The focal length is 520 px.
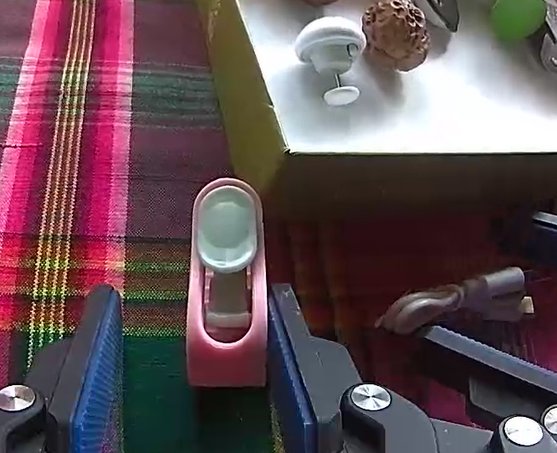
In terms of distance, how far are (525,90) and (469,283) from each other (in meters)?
0.134

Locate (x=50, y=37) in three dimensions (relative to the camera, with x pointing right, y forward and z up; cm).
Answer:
(-8.1, 16.4, 6.8)

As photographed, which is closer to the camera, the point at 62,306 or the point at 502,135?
the point at 62,306

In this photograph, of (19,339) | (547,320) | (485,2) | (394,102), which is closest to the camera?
(19,339)

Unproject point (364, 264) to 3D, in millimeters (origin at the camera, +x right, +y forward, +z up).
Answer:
(26, 155, -12)

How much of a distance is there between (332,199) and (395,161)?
0.022 m

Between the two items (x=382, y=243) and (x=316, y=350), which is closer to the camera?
(x=316, y=350)

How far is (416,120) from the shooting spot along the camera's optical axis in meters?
0.191

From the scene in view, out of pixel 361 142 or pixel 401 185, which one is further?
pixel 361 142

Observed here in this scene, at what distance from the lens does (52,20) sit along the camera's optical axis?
6.60 inches

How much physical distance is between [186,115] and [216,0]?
1.62 inches

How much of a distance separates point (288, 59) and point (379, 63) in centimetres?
4.1

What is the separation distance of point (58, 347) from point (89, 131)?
0.080 metres

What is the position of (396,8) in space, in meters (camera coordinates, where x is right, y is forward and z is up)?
(0.047, 0.179, 0.080)

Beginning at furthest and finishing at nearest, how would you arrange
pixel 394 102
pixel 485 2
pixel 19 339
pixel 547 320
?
1. pixel 485 2
2. pixel 394 102
3. pixel 547 320
4. pixel 19 339

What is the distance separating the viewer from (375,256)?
15.7 cm

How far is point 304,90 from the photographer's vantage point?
0.592 feet

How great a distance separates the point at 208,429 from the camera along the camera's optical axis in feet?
0.394

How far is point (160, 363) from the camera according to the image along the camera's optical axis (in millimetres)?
124

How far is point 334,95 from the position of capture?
0.174m

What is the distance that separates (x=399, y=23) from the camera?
178mm

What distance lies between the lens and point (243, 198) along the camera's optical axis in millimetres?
125

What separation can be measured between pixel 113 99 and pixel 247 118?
0.048 metres
